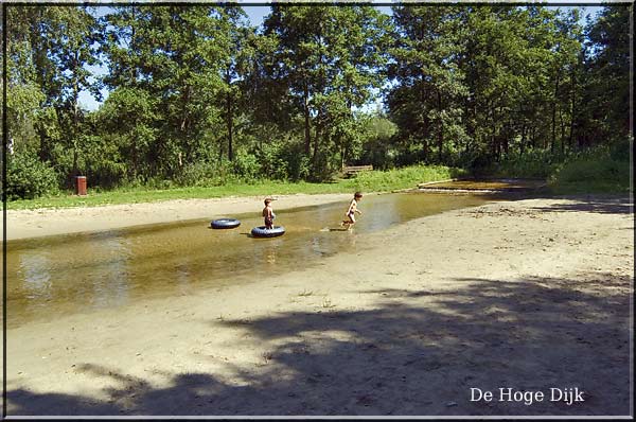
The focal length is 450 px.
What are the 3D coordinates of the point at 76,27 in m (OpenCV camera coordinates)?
(-16.44, -12.54, 30.52)

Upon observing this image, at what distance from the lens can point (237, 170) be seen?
3406cm

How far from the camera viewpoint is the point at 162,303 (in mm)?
8828

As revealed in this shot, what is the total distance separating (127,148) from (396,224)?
2407 centimetres

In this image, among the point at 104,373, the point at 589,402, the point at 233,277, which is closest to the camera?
the point at 589,402

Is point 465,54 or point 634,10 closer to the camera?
point 634,10

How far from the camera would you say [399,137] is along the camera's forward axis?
47.1 metres

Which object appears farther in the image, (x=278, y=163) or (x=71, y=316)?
(x=278, y=163)

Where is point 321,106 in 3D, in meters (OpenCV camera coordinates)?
(0.31, -8.66, 37.12)

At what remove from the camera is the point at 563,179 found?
28219 mm

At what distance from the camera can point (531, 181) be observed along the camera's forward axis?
115 ft

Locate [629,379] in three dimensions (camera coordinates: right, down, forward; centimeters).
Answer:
(309, 167, 445)

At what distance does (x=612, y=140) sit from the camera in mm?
40500

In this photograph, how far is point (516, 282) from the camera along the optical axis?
8266 mm

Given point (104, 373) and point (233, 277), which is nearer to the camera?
point (104, 373)

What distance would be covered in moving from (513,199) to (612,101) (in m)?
14.2

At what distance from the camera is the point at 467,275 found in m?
9.06

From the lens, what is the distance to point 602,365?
478 cm

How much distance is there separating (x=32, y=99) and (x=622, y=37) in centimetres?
3651

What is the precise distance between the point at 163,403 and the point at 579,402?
402 cm

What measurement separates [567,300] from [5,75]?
88.8 ft

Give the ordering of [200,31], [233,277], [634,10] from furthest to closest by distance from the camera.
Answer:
[200,31]
[634,10]
[233,277]

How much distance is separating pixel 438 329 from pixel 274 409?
2.85m
